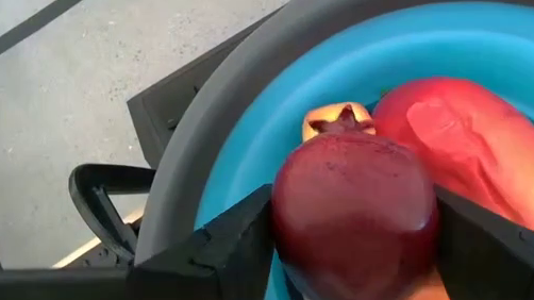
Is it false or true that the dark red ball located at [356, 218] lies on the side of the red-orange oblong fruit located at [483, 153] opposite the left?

False

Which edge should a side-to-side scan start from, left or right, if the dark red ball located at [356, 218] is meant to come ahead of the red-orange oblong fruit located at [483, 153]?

Left

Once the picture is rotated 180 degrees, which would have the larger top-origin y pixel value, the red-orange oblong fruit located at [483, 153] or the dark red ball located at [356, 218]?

The red-orange oblong fruit

